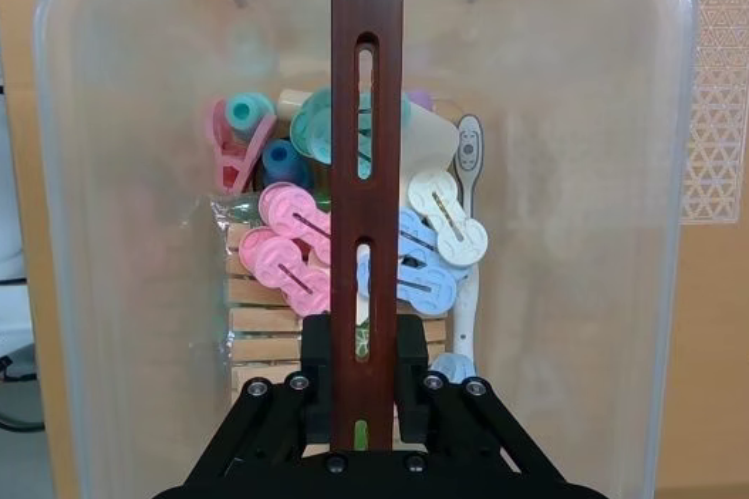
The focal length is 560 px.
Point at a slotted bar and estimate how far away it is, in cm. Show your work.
Location: (368, 3)
Opposite edges: (333, 191), (397, 191)
Size in pixels = 397 - 333 = 64 px
Real size ≈ 1.8 cm
Distance from the camera = focal length * real size / size in pixels = 560 * 1.8 / 64 = 15.8 cm
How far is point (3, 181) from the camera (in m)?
0.461
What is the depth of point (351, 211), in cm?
15.8
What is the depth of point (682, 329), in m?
0.377
